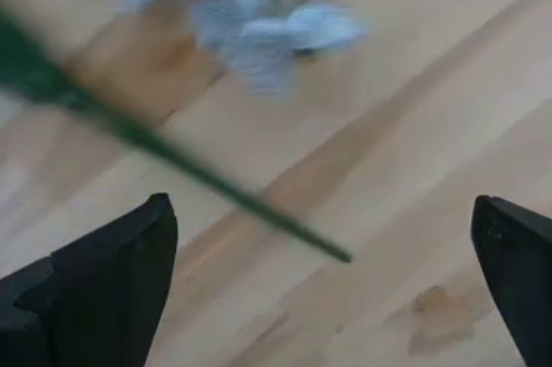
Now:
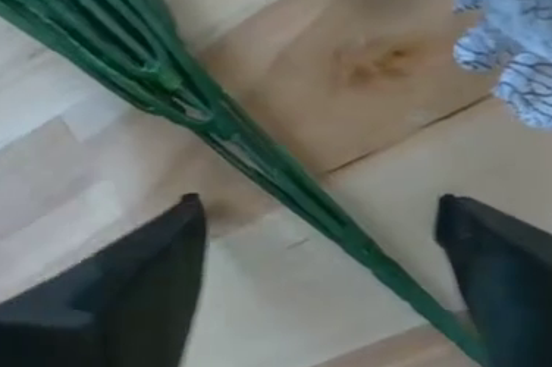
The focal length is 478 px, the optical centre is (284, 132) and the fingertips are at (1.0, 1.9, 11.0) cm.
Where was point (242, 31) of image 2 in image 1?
[92, 44]
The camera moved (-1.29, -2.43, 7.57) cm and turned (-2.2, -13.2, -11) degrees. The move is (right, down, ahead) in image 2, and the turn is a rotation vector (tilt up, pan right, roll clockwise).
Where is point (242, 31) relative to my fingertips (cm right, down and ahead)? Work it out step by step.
Same point in image 1: (92, 44)
Lens distortion: small
With the camera's turn undone = (92, 44) rotated by (2.2, 13.2, 11) degrees = (230, 7)
Parallax in y = 7 - 31 = -24 px
Pixels from centre = 7 - 132 = -125 px
Depth = (focal length * move down - pixels from centre * move ahead) / parallax = (478 * (-2.43) - (-125) * 7.57) / (-24) = (-1161.54 - (-946.25)) / (-24) = -215.29 / (-24) = 9.0 cm
Right of the camera = (x - centre x) * depth / focal length = (242 - 284) * 9.0 / 478 = -0.8 cm
Down from the camera = (y - centre y) * depth / focal length = (31 - 132) * 9.0 / 478 = -1.9 cm
From the fingertips = (right, down, depth) - fingertips = (-0.8, -1.9, 9.0) - (1.0, 1.9, 11.0) = (-1.8, -3.8, -2.0) cm
If I closed now, would that point be between the fingertips? no
